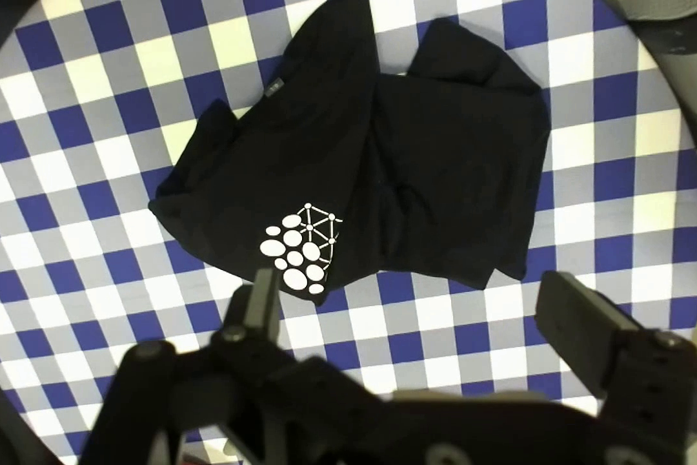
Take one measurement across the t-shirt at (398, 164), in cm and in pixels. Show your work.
Actual span: about 37.2 cm
Edge pixels: (199, 118), (535, 197)
Apparent span = sqrt((535 - 199)^2 + (197 - 118)^2) = 345 px
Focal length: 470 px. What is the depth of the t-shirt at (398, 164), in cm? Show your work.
Depth = focal length * actual span / apparent span = 470 * 37.2 / 345 = 50.7 cm
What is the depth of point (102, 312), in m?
0.616
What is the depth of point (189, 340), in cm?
62.3
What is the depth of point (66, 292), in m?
0.609
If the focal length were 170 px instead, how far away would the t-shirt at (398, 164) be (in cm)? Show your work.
Depth = focal length * actual span / apparent span = 170 * 37.2 / 345 = 18.3 cm
